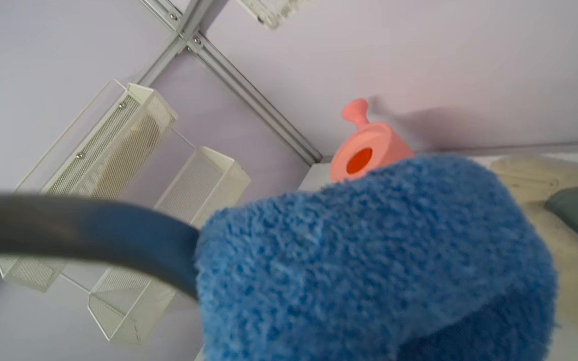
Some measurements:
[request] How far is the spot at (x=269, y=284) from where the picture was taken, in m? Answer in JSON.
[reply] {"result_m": 0.061}
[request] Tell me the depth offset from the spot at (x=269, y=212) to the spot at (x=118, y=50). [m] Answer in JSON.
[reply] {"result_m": 0.555}
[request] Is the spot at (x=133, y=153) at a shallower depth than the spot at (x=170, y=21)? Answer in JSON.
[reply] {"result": true}
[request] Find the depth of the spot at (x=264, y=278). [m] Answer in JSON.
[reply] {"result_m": 0.062}
